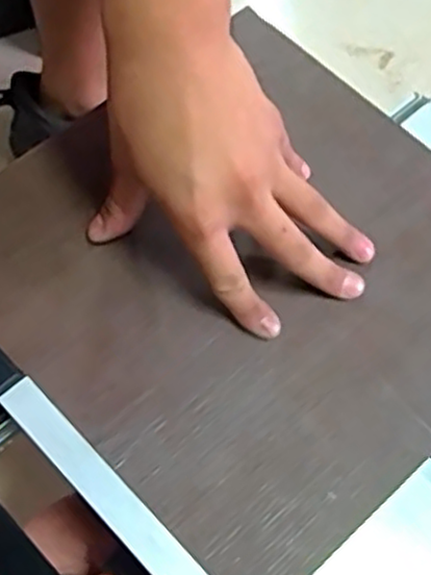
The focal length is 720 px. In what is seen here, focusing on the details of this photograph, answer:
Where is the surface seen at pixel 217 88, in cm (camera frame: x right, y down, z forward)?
(0.1, -9.2, 35.9)

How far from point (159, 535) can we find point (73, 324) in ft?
0.439

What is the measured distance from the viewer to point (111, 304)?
0.425 m

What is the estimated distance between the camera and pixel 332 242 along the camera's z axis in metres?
0.422

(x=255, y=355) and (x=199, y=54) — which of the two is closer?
(x=199, y=54)

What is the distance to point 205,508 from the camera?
359 millimetres

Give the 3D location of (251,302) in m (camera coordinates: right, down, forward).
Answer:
(0.020, 0.009, 0.401)

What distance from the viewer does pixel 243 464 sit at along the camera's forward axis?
374 mm

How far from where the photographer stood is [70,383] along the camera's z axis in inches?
15.37

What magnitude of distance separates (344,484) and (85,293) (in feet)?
0.603

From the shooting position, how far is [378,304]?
1.383ft

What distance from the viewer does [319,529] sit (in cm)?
35.9

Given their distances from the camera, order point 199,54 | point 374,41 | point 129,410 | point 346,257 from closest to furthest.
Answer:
point 199,54 < point 129,410 < point 346,257 < point 374,41

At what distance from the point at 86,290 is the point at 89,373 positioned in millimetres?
56

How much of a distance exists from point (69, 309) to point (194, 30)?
0.547 feet

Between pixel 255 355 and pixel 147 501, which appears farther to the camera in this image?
pixel 255 355

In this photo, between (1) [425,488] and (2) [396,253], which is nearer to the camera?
(1) [425,488]

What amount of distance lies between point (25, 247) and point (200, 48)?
164 millimetres

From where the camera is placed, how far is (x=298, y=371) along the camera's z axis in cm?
40.1

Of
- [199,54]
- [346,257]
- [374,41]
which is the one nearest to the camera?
[199,54]

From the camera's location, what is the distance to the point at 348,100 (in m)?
0.497

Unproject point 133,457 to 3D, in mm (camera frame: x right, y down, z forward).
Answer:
(-43, 89, 369)

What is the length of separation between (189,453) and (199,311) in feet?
0.278
